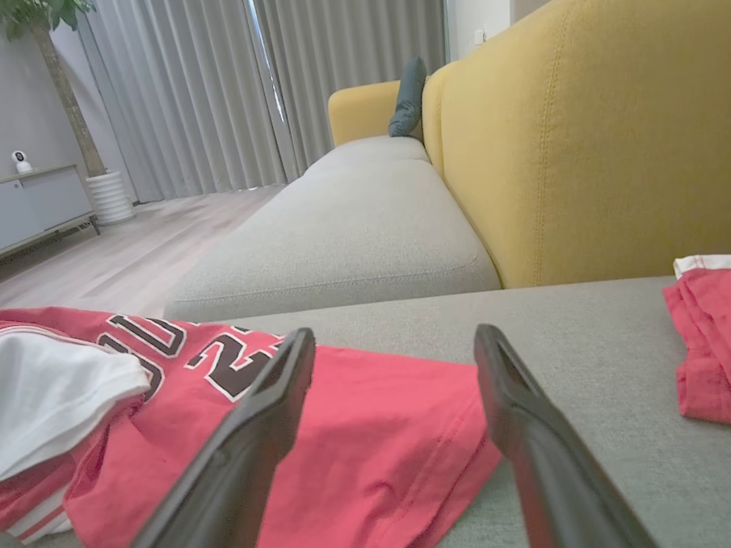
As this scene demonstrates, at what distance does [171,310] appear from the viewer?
655 millimetres

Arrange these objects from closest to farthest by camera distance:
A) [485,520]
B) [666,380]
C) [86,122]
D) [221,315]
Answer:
1. [485,520]
2. [666,380]
3. [221,315]
4. [86,122]

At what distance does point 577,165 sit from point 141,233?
9.609 feet

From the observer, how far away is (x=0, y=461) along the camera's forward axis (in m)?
0.216

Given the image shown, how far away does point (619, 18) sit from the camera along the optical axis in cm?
42.1

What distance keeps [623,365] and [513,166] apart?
0.350 metres

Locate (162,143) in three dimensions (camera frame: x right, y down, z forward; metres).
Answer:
(-1.847, -1.189, 3.825)

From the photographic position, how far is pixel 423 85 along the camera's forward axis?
2.270 m

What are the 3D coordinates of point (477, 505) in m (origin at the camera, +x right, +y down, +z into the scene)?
(0.056, 0.117, 0.188)

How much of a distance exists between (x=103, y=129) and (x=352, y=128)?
233.8cm

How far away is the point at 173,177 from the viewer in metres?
3.939

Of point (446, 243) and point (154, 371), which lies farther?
point (446, 243)

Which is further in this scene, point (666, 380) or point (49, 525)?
point (666, 380)

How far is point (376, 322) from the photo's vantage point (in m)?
0.389

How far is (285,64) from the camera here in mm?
3521

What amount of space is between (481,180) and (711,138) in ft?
1.204

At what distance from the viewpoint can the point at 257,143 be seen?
12.384 feet

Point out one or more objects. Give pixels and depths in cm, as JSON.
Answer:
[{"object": "garment", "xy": [356, 437], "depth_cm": 20.3}]
